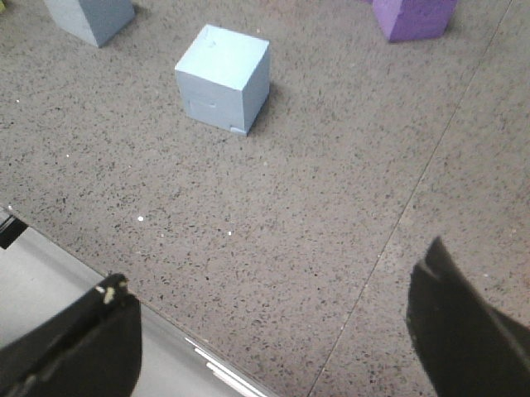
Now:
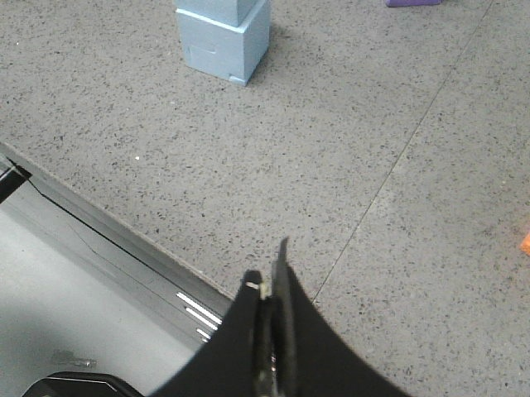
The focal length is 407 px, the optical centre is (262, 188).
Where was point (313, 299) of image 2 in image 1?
[322, 368]
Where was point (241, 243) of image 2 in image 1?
[246, 308]
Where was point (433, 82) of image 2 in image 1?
[437, 123]
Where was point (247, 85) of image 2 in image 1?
[248, 135]
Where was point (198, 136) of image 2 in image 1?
[200, 192]
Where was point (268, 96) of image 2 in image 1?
[270, 146]
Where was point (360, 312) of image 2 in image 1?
[371, 380]
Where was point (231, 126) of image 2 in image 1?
[233, 179]
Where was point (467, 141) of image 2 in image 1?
[475, 186]
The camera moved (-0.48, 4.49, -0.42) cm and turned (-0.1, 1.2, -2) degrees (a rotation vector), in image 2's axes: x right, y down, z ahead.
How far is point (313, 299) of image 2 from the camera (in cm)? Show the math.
Same point in image 1: (322, 368)
Lens distortion: small
Corrected for the turn = (322, 368) rotated by (0.1, -1.2, 2) degrees = (307, 368)
Parallax in y = 368 - 299 = 69 px
Pixels from centre = 368 - 188 = 180 px
Depth = (focal length * move down - pixels from centre * move ahead) / parallax = (407 * 4.49 - 180 * (-0.42)) / 69 = (1827.43 - (-75.6)) / 69 = 1903.03 / 69 = 27.6 cm
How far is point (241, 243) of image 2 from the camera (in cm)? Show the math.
Same point in image 1: (246, 308)
Lens distortion: small
Corrected for the turn = (246, 308) rotated by (0.1, -1.2, 2) degrees = (233, 307)
Parallax in y = 307 - 243 = 64 px
Pixels from centre = 307 - 188 = 119 px
Depth = (focal length * move down - pixels from centre * move ahead) / parallax = (407 * 4.49 - 119 * (-0.42)) / 64 = (1827.43 - (-49.98)) / 64 = 1877.41 / 64 = 29.3 cm
